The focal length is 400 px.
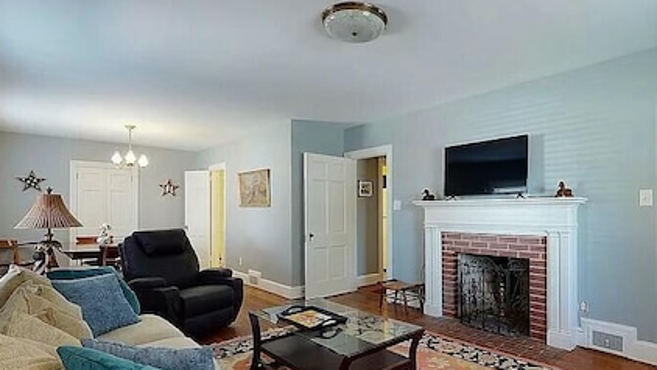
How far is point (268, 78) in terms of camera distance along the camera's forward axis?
3646 mm

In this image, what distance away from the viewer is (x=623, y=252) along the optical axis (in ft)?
9.15

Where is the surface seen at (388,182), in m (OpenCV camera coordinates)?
(0.77, -0.02, 4.94)

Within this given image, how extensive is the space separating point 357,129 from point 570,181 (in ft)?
9.67

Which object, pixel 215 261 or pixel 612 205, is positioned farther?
pixel 215 261

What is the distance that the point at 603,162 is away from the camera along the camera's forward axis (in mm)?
2942

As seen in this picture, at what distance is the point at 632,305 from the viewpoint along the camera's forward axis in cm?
270

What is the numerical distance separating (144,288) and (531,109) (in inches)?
145

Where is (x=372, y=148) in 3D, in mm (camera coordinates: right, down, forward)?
(602, -464, 5218)

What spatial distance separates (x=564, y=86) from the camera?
322 centimetres

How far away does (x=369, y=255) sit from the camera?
5959 millimetres

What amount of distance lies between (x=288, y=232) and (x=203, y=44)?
2.81m

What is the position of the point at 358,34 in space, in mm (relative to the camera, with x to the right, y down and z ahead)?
(201, -908, 2507)

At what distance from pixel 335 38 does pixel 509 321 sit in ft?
9.59

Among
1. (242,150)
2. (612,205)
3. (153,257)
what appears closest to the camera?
(612,205)

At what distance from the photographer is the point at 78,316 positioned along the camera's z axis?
2108 millimetres

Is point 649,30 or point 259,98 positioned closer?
point 649,30

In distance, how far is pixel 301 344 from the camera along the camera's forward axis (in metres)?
2.67

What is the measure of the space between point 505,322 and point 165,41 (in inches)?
142

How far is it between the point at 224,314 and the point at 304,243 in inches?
64.8

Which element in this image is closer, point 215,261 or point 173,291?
point 173,291

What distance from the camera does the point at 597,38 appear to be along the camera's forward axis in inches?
101

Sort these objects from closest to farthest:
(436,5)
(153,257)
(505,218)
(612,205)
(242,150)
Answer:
(436,5) < (612,205) < (505,218) < (153,257) < (242,150)
